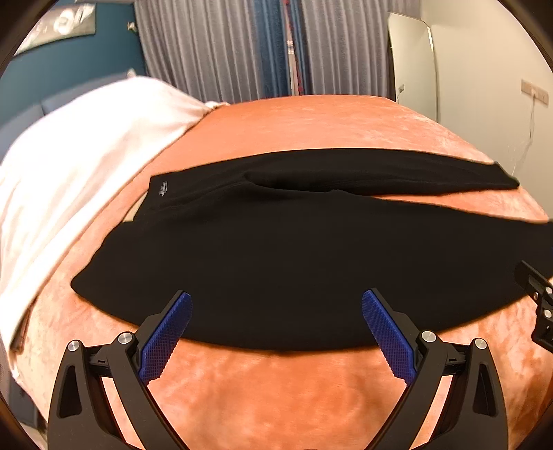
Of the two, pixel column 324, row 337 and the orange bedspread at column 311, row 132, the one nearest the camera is pixel column 324, row 337.
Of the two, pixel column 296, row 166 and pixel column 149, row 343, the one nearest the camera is pixel column 149, row 343.
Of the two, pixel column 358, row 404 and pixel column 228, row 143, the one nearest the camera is pixel column 358, row 404.
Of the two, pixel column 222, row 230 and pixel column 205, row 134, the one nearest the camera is pixel column 222, row 230.
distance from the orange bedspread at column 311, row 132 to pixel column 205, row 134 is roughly 41.8 cm
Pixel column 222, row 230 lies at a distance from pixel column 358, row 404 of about 23.9 cm.
